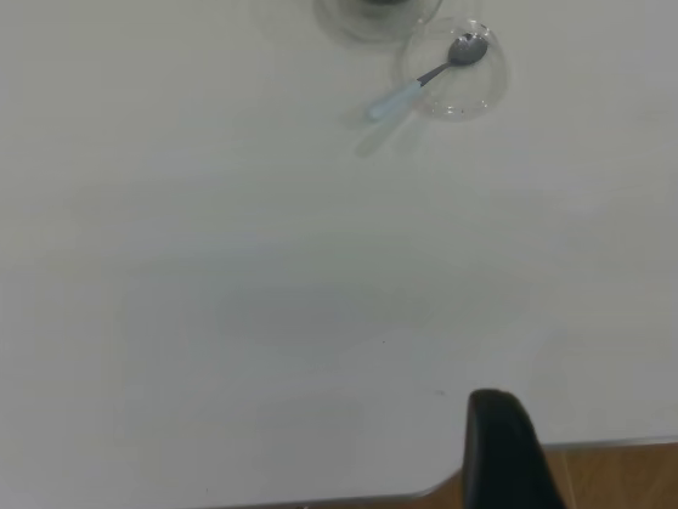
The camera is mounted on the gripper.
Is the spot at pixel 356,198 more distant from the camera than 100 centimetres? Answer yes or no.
no
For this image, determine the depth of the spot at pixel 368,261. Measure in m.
0.517 metres
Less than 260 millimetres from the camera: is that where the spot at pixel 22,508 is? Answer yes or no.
no
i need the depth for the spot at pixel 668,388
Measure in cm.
48.4 centimetres
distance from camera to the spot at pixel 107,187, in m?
0.536 metres
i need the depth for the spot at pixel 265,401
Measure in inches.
18.6 inches
